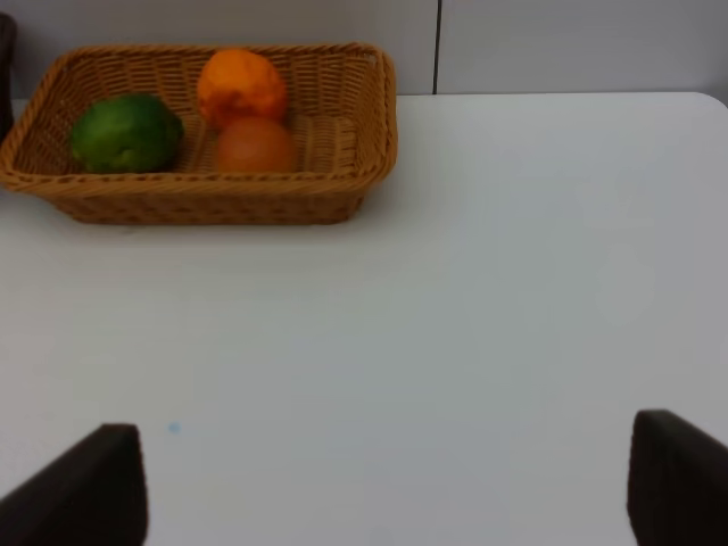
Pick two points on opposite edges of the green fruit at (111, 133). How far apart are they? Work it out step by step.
Real size: about 8.7 cm
Edges: (70, 135), (183, 132)
Size in the image = sqrt((183 - 70)^2 + (135 - 132)^2) = 113 px
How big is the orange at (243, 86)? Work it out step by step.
Real size: about 7.2 cm
Edges: (198, 92), (284, 81)
Size in the image = sqrt((284 - 198)^2 + (92 - 81)^2) = 87 px
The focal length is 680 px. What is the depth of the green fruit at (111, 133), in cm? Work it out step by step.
Depth = focal length * real size / size in the image = 680 * 8.7 / 113 = 52.4 cm
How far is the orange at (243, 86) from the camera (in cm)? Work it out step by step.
Depth = focal length * real size / size in the image = 680 * 7.2 / 87 = 56.3 cm
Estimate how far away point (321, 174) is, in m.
0.494
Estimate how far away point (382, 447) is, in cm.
41.6
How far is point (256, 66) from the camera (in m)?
0.569
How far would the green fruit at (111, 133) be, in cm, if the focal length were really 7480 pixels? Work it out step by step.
Depth = focal length * real size / size in the image = 7480 * 8.7 / 113 = 575.9 cm
